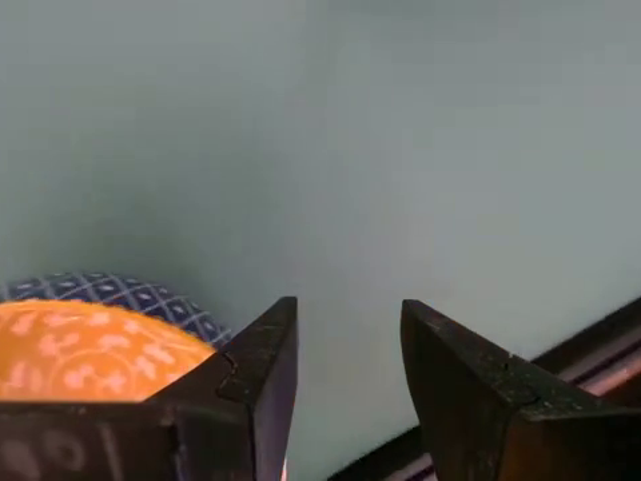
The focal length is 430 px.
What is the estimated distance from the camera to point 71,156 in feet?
0.479

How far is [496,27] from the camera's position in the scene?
167 millimetres

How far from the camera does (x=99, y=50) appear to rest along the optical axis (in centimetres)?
13.8

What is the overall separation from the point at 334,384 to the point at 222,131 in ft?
0.410

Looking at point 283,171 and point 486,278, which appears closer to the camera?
point 283,171

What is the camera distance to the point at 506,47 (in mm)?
170

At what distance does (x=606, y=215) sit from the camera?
0.676 ft

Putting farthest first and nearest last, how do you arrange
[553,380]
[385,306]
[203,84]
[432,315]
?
[385,306] → [203,84] → [432,315] → [553,380]

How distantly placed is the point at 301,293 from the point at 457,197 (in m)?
0.079

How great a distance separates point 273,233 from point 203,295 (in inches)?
1.50

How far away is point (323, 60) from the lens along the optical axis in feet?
0.515

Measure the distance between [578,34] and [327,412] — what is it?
0.644 ft

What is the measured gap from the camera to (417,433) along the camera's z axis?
0.731 feet

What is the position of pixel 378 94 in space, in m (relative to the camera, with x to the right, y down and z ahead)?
(0.022, -0.056, 0.166)

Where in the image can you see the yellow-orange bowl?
(32, 353)

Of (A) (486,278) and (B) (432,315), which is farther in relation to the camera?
(A) (486,278)

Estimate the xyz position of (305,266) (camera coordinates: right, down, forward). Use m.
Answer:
(-0.007, 0.011, 0.181)

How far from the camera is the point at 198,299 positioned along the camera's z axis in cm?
17.4
